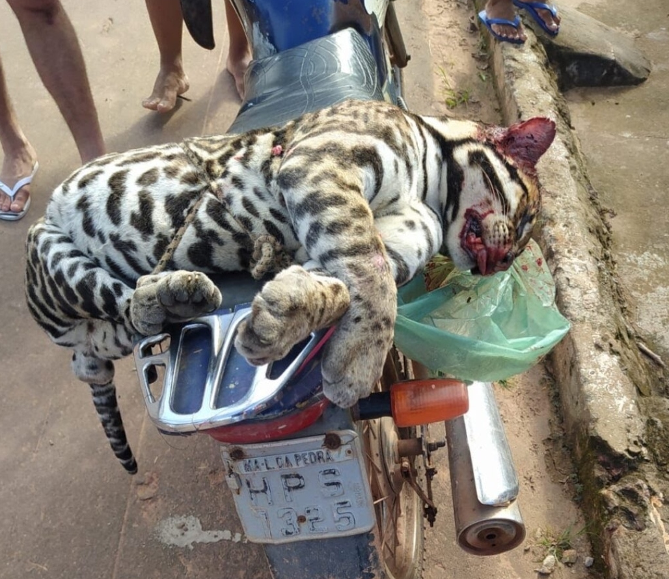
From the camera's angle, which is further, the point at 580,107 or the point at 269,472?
the point at 580,107

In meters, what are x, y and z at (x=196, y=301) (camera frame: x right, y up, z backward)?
(-0.29, -0.03, -1.51)

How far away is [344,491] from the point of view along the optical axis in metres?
1.60

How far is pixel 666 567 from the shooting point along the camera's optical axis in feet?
7.41

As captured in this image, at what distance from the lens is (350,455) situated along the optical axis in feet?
5.15

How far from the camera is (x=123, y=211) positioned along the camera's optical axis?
1.79 m

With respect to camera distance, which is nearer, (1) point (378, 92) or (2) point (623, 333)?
(1) point (378, 92)

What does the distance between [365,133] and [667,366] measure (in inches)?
77.5

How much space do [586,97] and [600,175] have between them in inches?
34.3

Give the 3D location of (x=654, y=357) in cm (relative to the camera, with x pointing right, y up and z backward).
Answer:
(139, -30, -307)

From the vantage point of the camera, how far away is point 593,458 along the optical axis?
2.59 metres

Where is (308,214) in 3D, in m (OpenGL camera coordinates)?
(-0.06, 0.18, -1.67)

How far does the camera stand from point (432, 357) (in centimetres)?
179

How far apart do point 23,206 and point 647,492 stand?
3.25 meters

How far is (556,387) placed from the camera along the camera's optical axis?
3036mm

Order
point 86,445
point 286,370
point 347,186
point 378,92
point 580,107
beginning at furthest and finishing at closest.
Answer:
point 580,107, point 86,445, point 378,92, point 347,186, point 286,370

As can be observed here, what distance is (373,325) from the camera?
158cm

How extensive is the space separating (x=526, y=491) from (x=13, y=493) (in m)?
1.96

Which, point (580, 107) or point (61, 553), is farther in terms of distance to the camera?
point (580, 107)

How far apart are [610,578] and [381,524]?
877 millimetres

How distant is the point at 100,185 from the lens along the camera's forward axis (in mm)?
1843

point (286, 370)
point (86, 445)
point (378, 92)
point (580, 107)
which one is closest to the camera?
point (286, 370)

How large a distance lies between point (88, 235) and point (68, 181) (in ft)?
0.62
